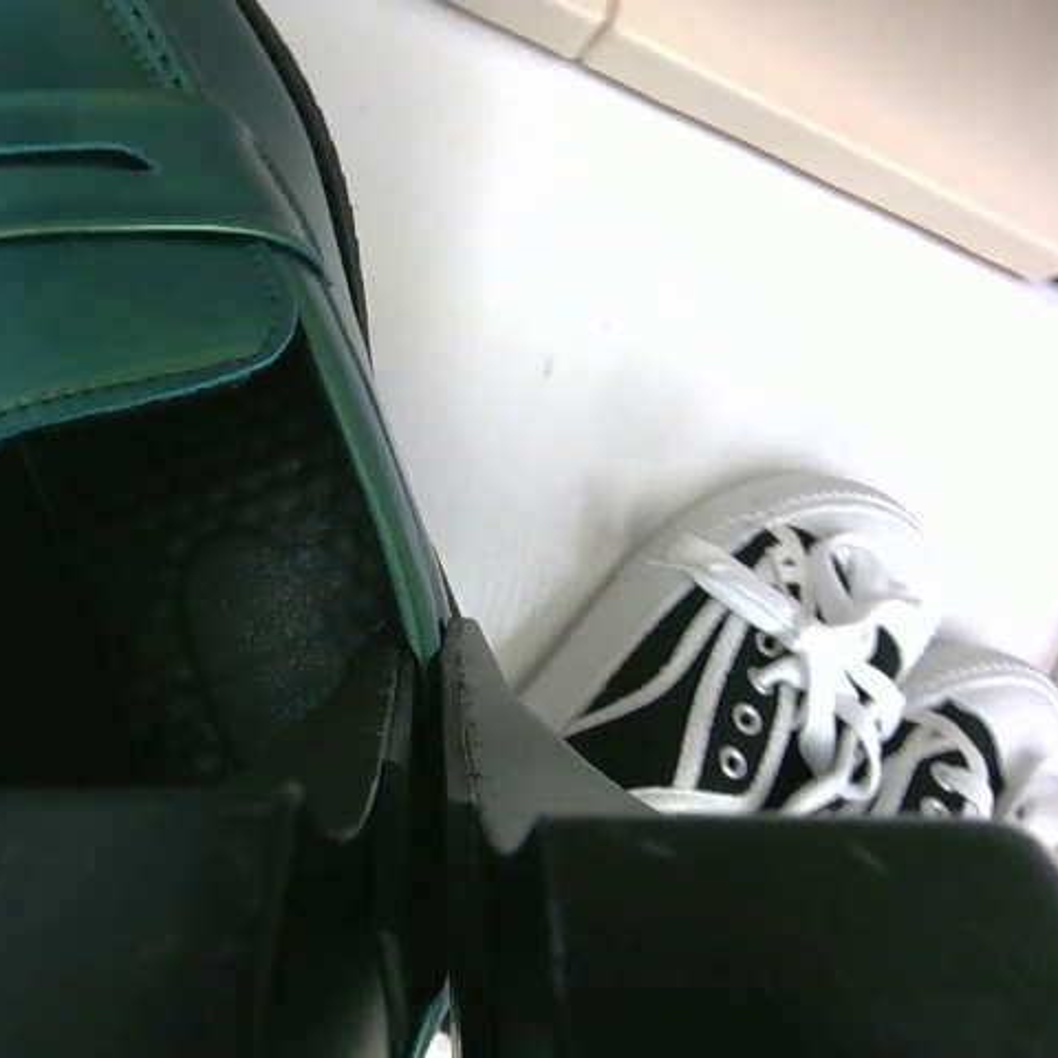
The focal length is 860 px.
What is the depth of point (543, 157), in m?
0.305
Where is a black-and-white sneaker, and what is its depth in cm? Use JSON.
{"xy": [728, 677], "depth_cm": 25.6}
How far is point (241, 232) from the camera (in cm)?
12.3
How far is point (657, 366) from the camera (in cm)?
31.8
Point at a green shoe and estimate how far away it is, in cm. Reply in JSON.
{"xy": [76, 402], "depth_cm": 11.1}
